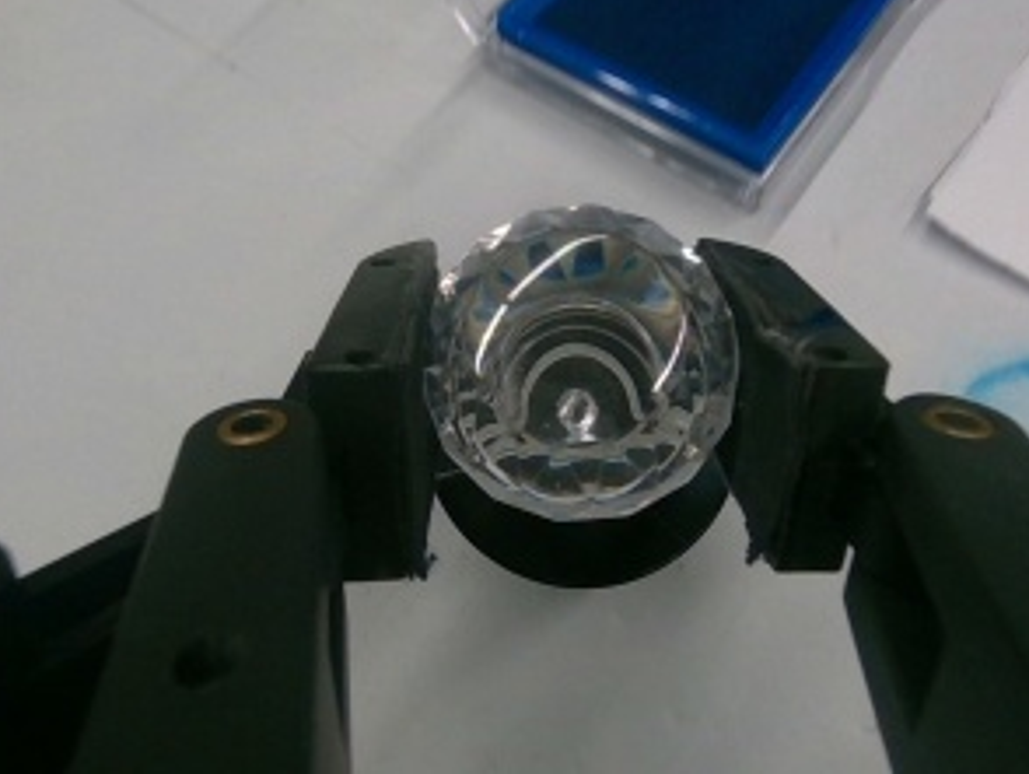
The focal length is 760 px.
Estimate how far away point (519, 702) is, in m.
0.156
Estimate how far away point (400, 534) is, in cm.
8.3
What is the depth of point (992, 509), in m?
0.064
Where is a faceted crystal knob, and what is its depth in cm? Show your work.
Location: (582, 334)
Opposite edges: (435, 364), (736, 364)
Size in the image = 736 − 435 = 301 px
Physical size ≈ 3.6 cm
Depth = focal length × physical size ÷ size in the image = 760 × 3.6 ÷ 301 = 9.1 cm
